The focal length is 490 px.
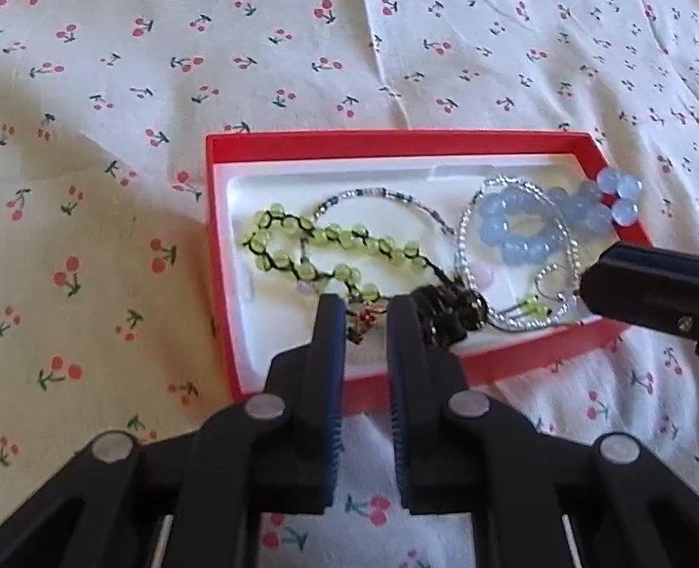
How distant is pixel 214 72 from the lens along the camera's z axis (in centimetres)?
23.5

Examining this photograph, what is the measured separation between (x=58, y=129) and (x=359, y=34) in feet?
0.593

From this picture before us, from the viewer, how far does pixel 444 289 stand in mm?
157

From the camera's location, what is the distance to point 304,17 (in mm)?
263

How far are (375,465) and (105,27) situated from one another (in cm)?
26.5

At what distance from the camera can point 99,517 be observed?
0.059m

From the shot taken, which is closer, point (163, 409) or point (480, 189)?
point (163, 409)

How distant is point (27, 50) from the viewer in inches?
7.91

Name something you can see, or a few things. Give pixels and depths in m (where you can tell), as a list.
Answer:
- small red-and-gold trinket [364, 319]: 0.164 m
- red box [384, 144]: 0.186 m
- green bead bracelet [336, 239]

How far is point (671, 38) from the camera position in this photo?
1.134ft

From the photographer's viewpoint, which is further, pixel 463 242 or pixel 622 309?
pixel 463 242

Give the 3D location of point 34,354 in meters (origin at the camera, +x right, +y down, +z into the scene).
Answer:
(-0.125, 0.034, 0.168)

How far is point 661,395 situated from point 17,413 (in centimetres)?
29.3

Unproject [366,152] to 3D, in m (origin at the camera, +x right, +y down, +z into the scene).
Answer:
(0.007, -0.051, 0.188)

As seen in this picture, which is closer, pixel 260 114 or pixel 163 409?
pixel 163 409

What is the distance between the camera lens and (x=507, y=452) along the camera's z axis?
7.2 centimetres

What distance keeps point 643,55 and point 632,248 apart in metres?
0.292

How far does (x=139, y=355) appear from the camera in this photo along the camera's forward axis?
0.175 m
